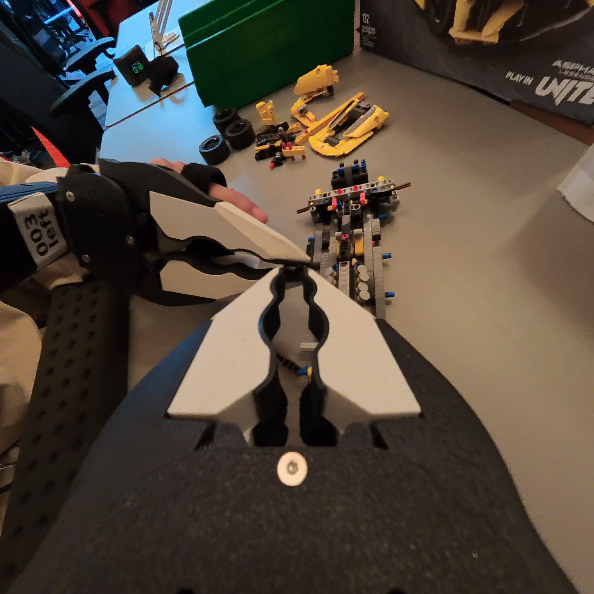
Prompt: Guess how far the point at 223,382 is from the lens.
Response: 2.8 in

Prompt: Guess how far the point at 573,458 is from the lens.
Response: 5.7 in

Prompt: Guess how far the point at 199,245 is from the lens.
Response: 7.0 in

